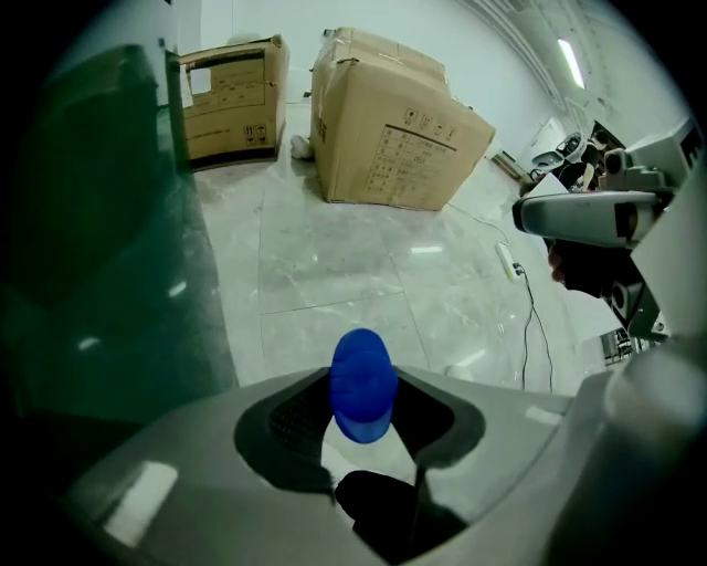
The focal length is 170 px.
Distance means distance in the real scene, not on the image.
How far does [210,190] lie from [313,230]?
1.558ft

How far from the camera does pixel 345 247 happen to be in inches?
19.55

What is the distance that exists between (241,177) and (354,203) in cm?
48.4

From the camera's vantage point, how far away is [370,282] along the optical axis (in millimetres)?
465

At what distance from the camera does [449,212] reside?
2.474ft

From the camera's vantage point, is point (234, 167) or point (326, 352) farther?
point (234, 167)

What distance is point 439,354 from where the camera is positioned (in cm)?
42.4

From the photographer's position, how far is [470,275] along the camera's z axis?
592 mm

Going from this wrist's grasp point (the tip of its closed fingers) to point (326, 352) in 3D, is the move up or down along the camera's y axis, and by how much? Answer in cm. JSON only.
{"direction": "down", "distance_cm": 9.9}

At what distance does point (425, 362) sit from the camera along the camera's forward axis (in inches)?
15.95

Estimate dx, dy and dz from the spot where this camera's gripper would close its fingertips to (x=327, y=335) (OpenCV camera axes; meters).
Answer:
(-0.071, 0.065, 0.265)

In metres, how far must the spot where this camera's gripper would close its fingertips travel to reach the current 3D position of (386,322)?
0.329

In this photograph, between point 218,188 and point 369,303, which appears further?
point 218,188

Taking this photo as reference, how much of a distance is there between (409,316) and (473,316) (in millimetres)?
274

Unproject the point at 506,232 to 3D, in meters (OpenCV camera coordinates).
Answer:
(1.063, -0.364, 0.903)

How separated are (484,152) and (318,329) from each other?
0.820m

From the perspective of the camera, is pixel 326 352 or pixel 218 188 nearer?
pixel 326 352

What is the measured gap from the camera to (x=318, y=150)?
20.70 inches

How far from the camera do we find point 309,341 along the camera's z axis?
1.180 ft

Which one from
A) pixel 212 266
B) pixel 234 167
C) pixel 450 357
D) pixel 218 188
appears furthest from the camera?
pixel 234 167

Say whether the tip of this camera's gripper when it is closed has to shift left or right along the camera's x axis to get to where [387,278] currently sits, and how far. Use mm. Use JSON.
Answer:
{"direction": "right", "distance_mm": 88}

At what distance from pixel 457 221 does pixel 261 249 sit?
0.875 metres

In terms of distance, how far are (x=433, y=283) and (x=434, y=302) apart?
6.8cm

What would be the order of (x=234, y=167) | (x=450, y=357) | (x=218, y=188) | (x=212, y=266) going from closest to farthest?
(x=212, y=266) → (x=450, y=357) → (x=218, y=188) → (x=234, y=167)

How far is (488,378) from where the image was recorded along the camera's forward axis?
0.427m

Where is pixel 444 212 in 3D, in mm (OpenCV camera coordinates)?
(450, -360, 740)

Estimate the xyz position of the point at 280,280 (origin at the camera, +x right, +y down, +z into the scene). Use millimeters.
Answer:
(-190, -11, 402)
